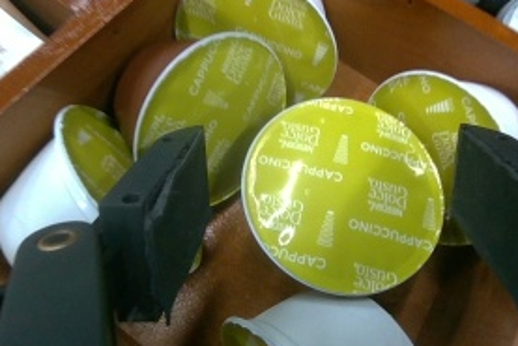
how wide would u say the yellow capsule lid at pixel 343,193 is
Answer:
Around 5 cm, I'd say.
